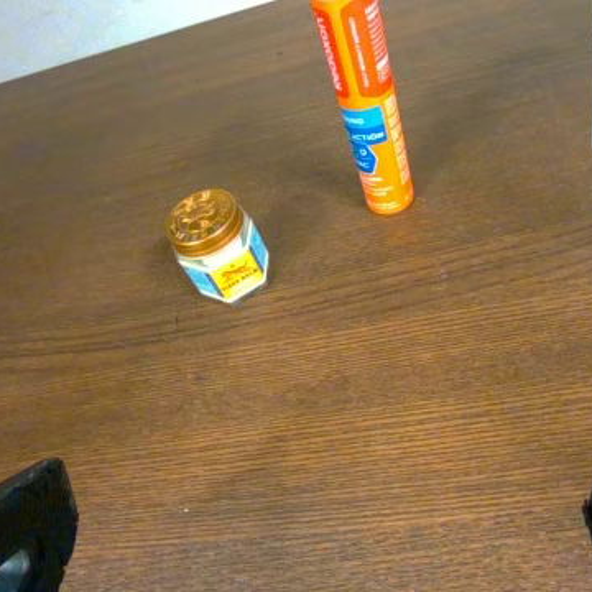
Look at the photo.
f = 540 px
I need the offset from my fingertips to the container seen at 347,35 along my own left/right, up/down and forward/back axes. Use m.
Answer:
right: 0.005 meters, up: 0.073 meters, forward: 0.181 meters
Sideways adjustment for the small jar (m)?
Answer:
left: 0.061 meters
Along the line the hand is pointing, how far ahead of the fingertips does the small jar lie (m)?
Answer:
around 0.178 meters
